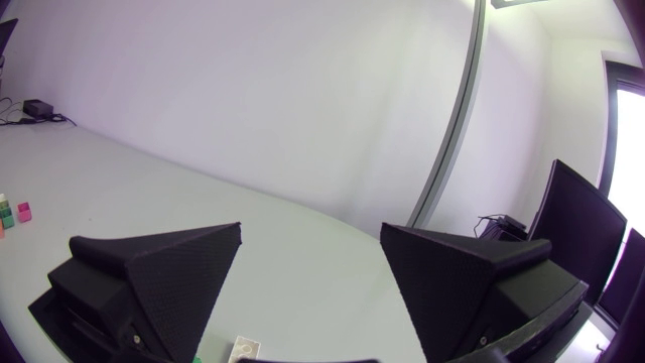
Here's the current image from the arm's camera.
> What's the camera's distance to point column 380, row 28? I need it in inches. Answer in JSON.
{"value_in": 28.8}
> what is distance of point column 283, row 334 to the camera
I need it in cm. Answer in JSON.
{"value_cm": 27.2}
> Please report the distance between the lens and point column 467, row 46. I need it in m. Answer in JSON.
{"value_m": 0.798}
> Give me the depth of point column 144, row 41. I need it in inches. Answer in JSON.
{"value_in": 23.0}
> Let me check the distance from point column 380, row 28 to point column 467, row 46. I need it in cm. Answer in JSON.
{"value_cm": 48.4}
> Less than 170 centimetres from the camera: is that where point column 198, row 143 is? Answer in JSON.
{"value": true}
